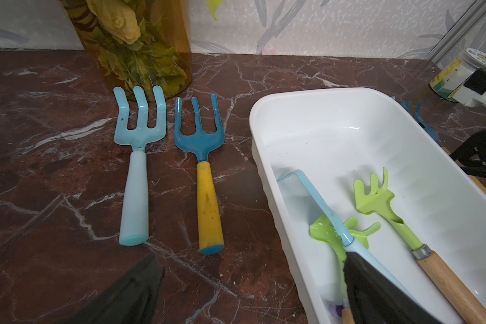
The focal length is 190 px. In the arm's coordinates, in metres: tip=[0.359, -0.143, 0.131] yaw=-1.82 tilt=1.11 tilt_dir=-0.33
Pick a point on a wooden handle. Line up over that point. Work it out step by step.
Wooden handle: at (466, 305)
Going straight down, the gripper lands at: (232, 282)
Gap right in the picture ≈ 0.249 m
Gap up in the picture ≈ -0.018 m
Picture right, in the arm's axes = (cos(yaw), sin(yaw)) = (cos(-1.82), sin(-1.82)) = (-0.247, -0.969)
Picture up, in the arm's axes = (-sin(yaw), cos(yaw)) = (0.969, -0.247)
Move = gap right × picture right + gap up × picture up = 0.249 × (-0.247, -0.969) + (-0.018) × (0.969, -0.247) = (-0.079, -0.237) m
Target = tip + move = (0.359, -0.143) + (-0.079, -0.237) = (0.280, -0.380) m
Distance to move = √((-0.079)² + (-0.237)²) = 0.250 m
Lined up to begin with (within 0.02 m)? 0.250 ≥ 0.02, so no
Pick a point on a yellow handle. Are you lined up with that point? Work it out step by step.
Yellow handle: at (210, 231)
Going straight down, the gripper lands at: (232, 282)
Gap right in the picture ≈ -0.027 m
Gap up in the picture ≈ 0.040 m
Picture right, in the arm's axes = (cos(yaw), sin(yaw)) = (cos(-1.82), sin(-1.82)) = (-0.247, -0.969)
Picture up, in the arm's axes = (-sin(yaw), cos(yaw)) = (0.969, -0.247)
Move = gap right × picture right + gap up × picture up = -0.027 × (-0.247, -0.969) + 0.040 × (0.969, -0.247) = (0.045, 0.016) m
Target = tip + move = (0.359, -0.143) + (0.045, 0.016) = (0.404, -0.127) m
Distance to move = √(0.045² + 0.016²) = 0.048 m
Lined up (within 0.02 m)? 0.048 ≥ 0.02, so no
